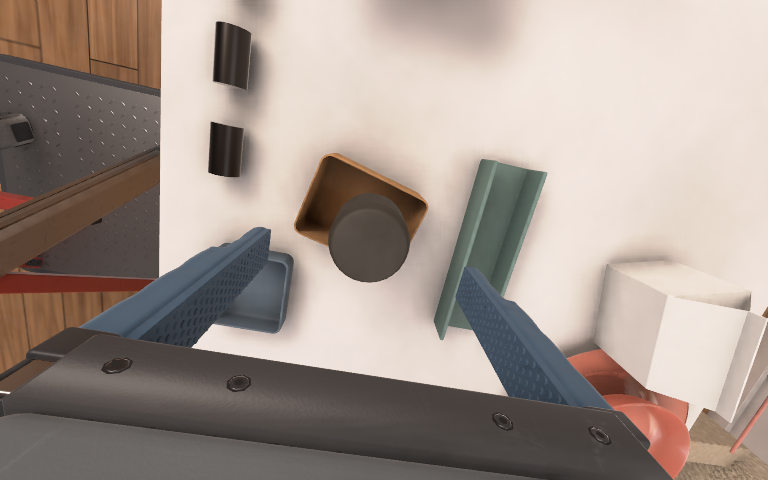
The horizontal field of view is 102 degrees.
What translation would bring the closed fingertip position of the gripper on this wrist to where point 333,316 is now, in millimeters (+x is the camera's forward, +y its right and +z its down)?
(210, -57, 87)

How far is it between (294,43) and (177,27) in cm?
11.8

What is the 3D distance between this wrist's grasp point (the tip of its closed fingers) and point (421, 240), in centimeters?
19.3

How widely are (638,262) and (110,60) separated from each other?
141.0 centimetres

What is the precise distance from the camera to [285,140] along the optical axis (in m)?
0.35

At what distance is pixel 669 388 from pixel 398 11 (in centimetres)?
49.9

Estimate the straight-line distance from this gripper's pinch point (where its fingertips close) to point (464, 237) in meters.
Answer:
0.19

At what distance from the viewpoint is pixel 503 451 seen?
6.3 centimetres

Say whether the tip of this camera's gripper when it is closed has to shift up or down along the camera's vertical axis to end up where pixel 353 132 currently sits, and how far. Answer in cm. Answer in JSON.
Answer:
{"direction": "up", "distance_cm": 13.8}

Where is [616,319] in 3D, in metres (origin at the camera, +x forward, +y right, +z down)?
(0.393, 0.295, 0.101)

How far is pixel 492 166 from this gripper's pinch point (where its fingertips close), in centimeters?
19.4

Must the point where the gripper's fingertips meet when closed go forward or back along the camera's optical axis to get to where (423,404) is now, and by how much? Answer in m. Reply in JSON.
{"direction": "back", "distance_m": 0.137}

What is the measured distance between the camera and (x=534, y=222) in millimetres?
388

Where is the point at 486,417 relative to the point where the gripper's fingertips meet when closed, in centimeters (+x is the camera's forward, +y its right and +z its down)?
(-13.7, 3.4, 2.4)

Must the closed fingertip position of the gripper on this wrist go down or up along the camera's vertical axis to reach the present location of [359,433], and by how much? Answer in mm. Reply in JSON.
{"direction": "down", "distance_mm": 21}

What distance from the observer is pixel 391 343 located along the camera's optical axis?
0.43 metres

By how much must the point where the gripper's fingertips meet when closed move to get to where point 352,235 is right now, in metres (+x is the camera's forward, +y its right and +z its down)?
(0.042, -0.014, -0.020)

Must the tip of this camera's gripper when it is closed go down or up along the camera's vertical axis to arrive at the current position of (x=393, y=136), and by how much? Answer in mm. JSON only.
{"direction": "up", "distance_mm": 134}

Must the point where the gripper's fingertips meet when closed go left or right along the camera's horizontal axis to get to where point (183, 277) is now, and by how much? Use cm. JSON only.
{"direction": "left", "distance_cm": 6.6}

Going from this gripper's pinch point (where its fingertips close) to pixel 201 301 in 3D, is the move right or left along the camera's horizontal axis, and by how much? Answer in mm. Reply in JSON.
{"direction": "left", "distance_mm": 59}
